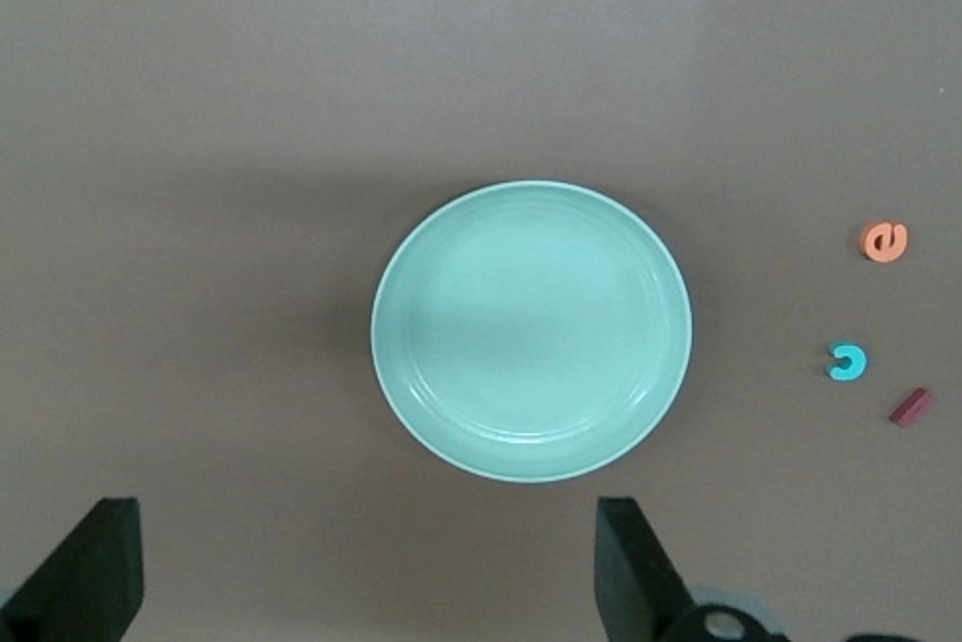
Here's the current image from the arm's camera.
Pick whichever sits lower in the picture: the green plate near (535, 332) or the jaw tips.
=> The jaw tips
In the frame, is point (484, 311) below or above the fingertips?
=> Above
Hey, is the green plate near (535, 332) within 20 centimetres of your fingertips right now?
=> No
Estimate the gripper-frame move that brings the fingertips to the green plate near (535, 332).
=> 8.5 centimetres to the right, 3.8 centimetres down and 33.1 centimetres forward
